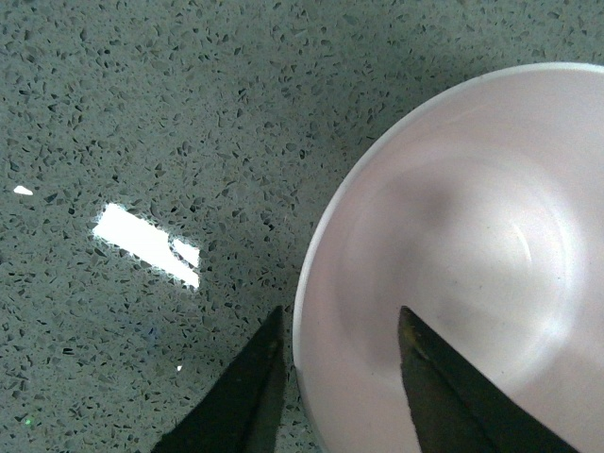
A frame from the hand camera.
Q1. How much greater is the camera distance to the bowl at (473,245) than to the spot at (473,389), in cm? A rough figure will do.
A1. 6

Q2. how about the spot at (119,176), is it farther than 18 centimetres from the camera
Yes or no?
A2. no

Q3. For my depth test, please say which of the spot at (164,185) and the spot at (484,81) is the farther object.
A3. spot at (164,185)

Q4. Where along the depth axis is the spot at (129,419), counting from the camera, in cm? A rough figure will do.
A4. 12

Q5. If you stretched a string from the spot at (119,176) straight to the bowl at (473,245), how long would it be, in cm? A rough figure will do.
A5. 12

Q6. Give me the depth of the spot at (17,206). Use cm. A rough figure will do.
A6. 11

Q7. Where along the depth axis is the spot at (131,282), counting from the camera, in cm? A rough figure will do.
A7. 12

